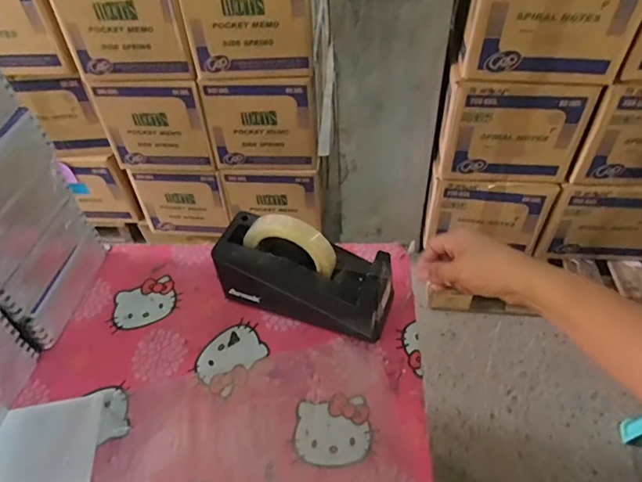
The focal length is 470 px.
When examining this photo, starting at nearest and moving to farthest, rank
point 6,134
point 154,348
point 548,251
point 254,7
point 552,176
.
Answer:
1. point 6,134
2. point 154,348
3. point 254,7
4. point 552,176
5. point 548,251

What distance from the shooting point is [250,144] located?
137.4cm

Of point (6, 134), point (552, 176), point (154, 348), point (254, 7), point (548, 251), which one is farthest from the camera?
point (548, 251)

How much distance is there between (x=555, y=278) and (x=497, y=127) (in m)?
0.91

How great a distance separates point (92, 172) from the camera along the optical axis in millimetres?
1571

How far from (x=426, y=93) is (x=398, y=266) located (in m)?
0.79

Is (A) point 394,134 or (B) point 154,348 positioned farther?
(A) point 394,134

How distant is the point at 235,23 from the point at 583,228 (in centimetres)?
111.9

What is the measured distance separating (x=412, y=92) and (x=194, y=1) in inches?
23.36

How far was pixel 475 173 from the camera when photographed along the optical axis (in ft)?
4.32

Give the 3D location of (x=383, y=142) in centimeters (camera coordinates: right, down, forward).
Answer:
(18.3, -29.1, 138.2)

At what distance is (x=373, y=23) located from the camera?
1135mm

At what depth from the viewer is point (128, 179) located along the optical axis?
1548mm

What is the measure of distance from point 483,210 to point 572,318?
1.07 meters

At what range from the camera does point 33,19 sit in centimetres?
118.9

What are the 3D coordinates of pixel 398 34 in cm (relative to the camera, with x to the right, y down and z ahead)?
(19.1, -50.8, 115.2)

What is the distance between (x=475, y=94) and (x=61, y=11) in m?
1.01

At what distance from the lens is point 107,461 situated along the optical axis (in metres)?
0.47

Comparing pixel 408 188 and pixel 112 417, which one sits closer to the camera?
pixel 112 417

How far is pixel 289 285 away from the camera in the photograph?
0.53m

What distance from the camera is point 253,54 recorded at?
1170mm

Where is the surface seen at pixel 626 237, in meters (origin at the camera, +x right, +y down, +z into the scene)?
(0.911, -0.010, 1.400)

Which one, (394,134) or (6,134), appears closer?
(6,134)
